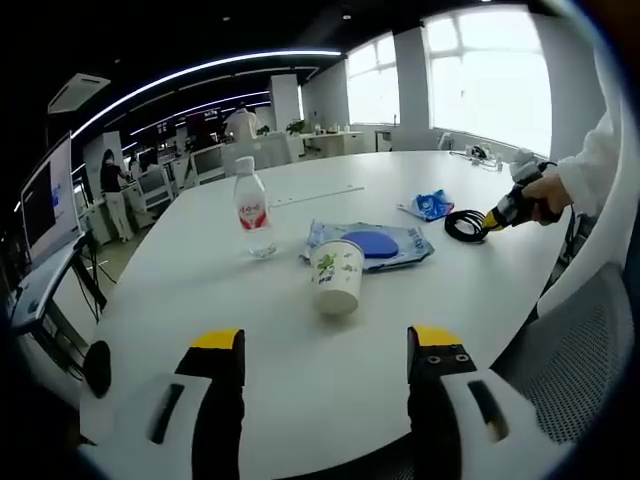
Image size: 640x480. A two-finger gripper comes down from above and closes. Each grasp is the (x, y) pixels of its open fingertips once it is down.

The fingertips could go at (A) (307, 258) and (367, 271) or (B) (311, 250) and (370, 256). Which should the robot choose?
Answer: A

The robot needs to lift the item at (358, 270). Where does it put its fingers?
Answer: [[304, 280], [371, 276]]

